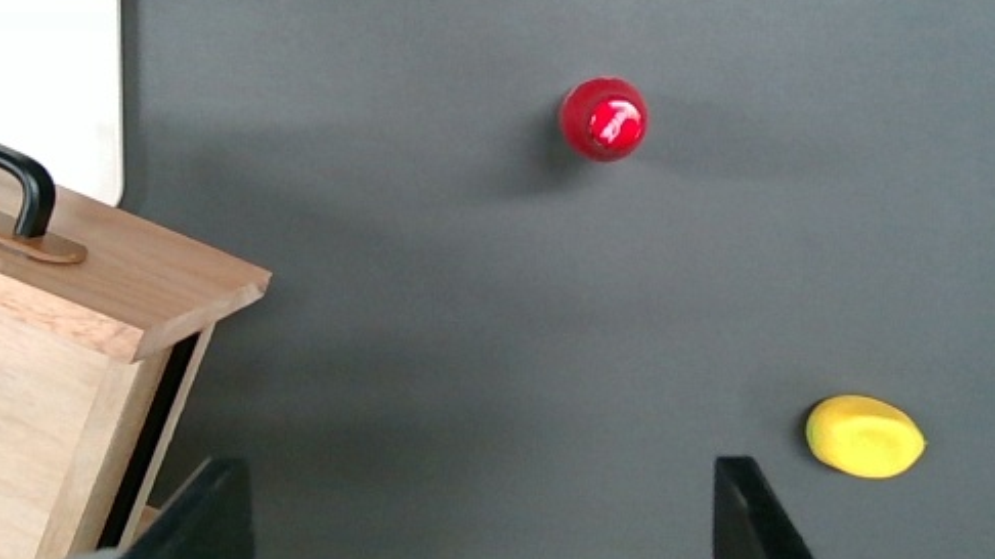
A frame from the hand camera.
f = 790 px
(1) Which way is the handle at pixel 33,179 from the gripper, left or right?
Solution: left
(2) Which way is the red bottle cap from the gripper, left or right?
Solution: right
(3) Is the red bottle cap still farther away than 68 cm along the line the tool tip is pointing? Reply YES or NO.
Solution: NO.
(4) Do the fingers need to come up or go down in the wrist cam's view to aim at the handle at pixel 33,179?
Solution: up
(5) In the image seen by the wrist camera, must the arm shift upward or downward to aim at the red bottle cap?
Solution: up
